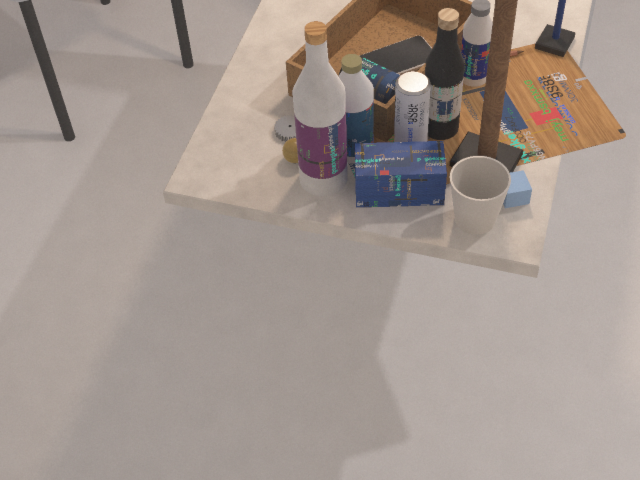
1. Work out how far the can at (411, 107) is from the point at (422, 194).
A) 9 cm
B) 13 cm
B
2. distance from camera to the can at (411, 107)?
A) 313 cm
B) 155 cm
B
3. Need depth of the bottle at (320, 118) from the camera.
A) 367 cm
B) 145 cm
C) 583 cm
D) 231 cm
B
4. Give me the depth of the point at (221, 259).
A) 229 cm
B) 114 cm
A
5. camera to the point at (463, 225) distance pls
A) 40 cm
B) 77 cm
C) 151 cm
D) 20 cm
C
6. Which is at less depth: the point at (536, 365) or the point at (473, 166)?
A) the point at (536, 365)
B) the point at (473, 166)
B
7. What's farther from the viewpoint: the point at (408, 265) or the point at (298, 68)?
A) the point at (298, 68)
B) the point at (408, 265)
B
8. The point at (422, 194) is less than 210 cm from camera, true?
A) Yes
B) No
A
